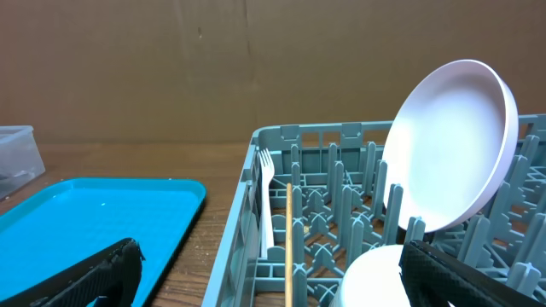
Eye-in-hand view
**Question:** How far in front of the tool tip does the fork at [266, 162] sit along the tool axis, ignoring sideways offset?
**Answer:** Estimated 27.8 centimetres.

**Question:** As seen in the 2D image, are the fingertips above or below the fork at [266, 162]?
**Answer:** The fingertips appear below the fork at [266, 162] in the 2D image.

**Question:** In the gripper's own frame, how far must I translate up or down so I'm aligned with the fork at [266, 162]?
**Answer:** Shift 10.4 centimetres down.

